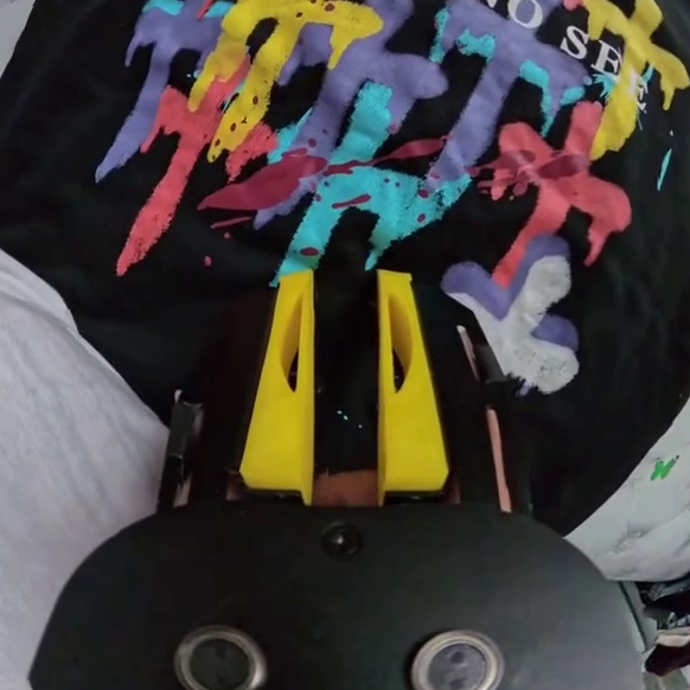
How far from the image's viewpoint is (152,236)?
16.8 centimetres

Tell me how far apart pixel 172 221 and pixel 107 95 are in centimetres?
10.7

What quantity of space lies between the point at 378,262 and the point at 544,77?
144mm

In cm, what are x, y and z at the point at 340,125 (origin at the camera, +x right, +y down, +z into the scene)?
(-0.1, -11.1, 14.5)

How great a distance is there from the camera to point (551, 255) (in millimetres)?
156

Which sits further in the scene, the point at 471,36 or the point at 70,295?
the point at 70,295

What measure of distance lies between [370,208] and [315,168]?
0.04m

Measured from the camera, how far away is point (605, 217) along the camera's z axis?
143 mm

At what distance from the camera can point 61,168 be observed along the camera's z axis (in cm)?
15.3

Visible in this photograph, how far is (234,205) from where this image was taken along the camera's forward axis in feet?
0.53

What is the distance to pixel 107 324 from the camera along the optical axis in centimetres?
18.6

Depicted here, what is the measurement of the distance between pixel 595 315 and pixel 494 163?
0.345 ft

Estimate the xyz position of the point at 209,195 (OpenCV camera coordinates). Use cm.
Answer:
(-7.6, -8.1, 16.2)

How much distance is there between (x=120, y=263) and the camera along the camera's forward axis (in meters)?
0.17

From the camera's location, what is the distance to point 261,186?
15.9 centimetres

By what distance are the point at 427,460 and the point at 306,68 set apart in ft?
0.61

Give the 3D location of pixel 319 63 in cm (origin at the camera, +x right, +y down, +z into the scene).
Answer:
(-1.2, -14.5, 13.2)

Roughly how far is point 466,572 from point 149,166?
0.23m

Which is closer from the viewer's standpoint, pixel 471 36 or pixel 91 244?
pixel 471 36

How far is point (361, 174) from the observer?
0.15m
